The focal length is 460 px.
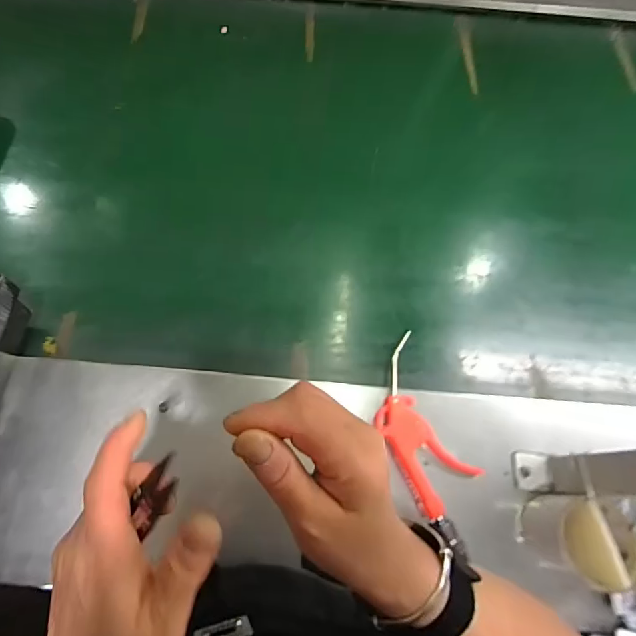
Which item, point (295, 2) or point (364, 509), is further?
point (295, 2)

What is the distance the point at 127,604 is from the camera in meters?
0.207

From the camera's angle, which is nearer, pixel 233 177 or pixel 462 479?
pixel 462 479

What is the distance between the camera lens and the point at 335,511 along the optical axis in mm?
230

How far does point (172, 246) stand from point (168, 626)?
0.577m

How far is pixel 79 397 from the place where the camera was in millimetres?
536

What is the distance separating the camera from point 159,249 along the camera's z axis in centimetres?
69.3

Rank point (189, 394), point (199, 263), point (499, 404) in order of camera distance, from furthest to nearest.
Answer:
point (199, 263)
point (499, 404)
point (189, 394)

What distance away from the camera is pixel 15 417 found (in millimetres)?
519

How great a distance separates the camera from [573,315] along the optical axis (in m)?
0.691

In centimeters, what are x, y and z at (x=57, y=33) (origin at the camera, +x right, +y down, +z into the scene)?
(-50.1, -54.4, 75.9)

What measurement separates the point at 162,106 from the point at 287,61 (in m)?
0.249

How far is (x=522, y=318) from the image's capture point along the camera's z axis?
26.48 inches

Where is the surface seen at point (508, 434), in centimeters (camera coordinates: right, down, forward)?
(21.8, 13.5, 61.9)

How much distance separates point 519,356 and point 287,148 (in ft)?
1.477

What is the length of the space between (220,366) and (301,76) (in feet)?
1.732

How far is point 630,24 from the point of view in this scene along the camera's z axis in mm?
953

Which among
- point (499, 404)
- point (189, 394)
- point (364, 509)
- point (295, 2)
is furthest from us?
point (295, 2)

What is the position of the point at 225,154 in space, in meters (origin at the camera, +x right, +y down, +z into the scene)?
(-0.160, -0.270, 0.713)

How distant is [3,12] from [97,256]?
517 millimetres

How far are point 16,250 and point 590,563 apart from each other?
75.2 cm

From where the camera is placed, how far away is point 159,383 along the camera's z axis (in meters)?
0.546

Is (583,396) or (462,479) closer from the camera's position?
(462,479)
